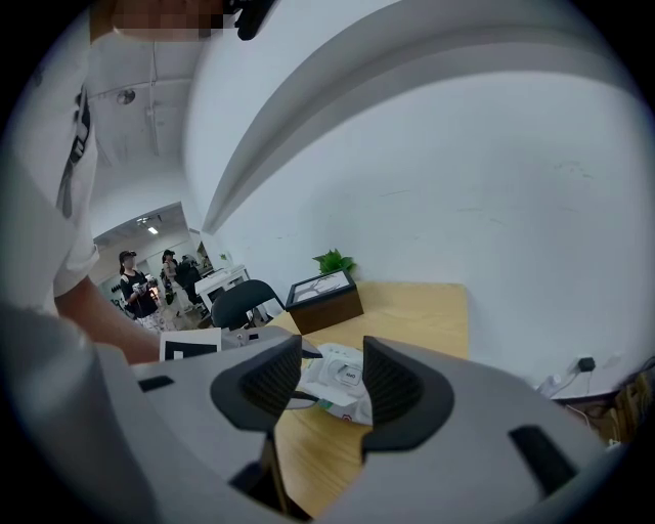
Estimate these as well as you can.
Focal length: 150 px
Say the depth of the spot at pixel (x=233, y=320). In inches, please. Tell me briefly.

35 inches, roughly.

Give me the range from the camera to the spot at pixel (x=435, y=274). In inches, please. Tell me briefly.

18 inches from the camera.

Compute the depth of the spot at pixel (x=232, y=305) in camera coordinates. In inches, please. Tell me briefly.

I'd estimate 35 inches.

Roughly how far is the spot at pixel (x=287, y=127) from the spot at pixel (x=232, y=305) in the actual scene in inches? Tell me briefly.

Close to 41 inches.

Please report the distance between the lens and the spot at pixel (x=209, y=307). In inches, please. Tell me briefly.

Its depth is about 56 inches.

Which is closest to the camera between the spot at pixel (x=474, y=253) and the spot at pixel (x=337, y=158)? Tell me briefly.

Closer: the spot at pixel (x=474, y=253)

